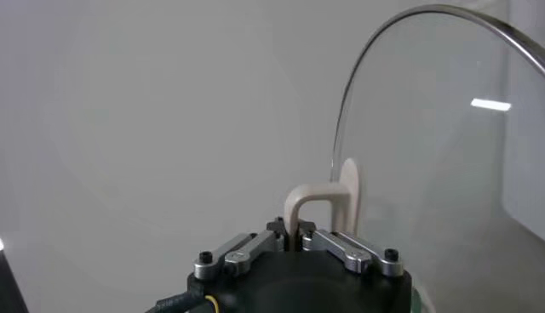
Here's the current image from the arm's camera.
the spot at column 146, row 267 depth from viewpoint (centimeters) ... 82.9
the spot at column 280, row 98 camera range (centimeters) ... 62.9
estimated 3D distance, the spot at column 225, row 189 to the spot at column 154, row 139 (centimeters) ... 22.0
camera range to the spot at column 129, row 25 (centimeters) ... 63.8
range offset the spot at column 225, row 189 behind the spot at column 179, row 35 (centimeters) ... 9.6
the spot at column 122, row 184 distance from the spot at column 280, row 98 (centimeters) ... 50.3
